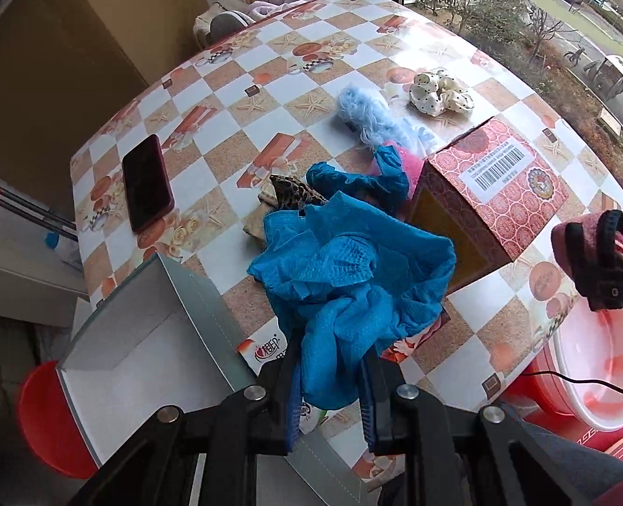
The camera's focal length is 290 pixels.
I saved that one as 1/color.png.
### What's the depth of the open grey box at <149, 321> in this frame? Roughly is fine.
The depth is 0.28 metres.

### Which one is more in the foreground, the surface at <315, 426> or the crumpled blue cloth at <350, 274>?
It looks like the crumpled blue cloth at <350, 274> is nearer.

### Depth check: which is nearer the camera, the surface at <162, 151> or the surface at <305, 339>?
The surface at <305, 339>, by the look of it.

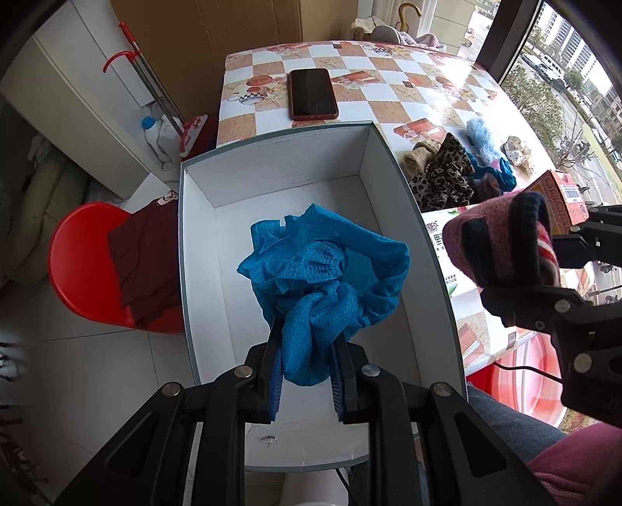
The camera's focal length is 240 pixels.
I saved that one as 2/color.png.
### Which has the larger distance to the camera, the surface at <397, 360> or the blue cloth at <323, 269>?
My answer is the surface at <397, 360>.

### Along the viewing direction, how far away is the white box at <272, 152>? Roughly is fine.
About 0.23 metres from the camera.

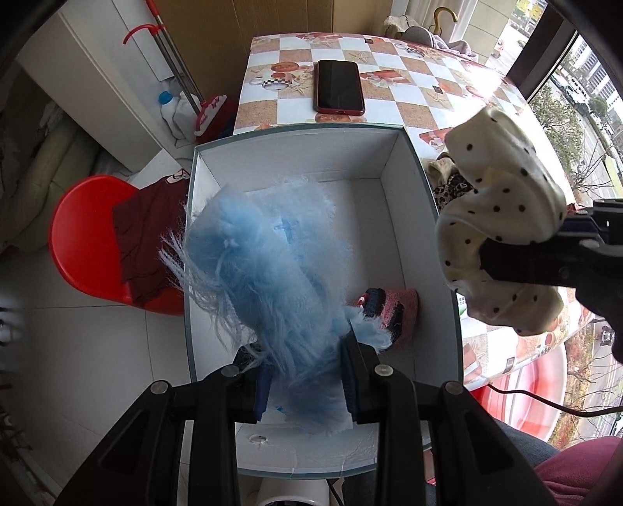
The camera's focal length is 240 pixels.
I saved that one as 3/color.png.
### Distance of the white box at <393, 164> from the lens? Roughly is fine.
It's about 0.23 metres away.

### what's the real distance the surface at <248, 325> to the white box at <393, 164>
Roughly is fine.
My estimate is 0.23 metres.

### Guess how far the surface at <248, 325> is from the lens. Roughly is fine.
0.08 metres or so.

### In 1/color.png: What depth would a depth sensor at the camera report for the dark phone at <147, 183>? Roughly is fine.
0.36 metres.

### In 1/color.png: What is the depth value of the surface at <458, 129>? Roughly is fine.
0.32 metres.

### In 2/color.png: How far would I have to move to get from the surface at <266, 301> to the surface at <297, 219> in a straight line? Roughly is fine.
Roughly 0.04 metres in a straight line.

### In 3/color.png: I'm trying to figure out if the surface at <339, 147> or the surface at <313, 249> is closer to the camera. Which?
The surface at <313, 249> is closer.

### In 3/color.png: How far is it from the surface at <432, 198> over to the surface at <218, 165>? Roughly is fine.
I get 0.21 metres.

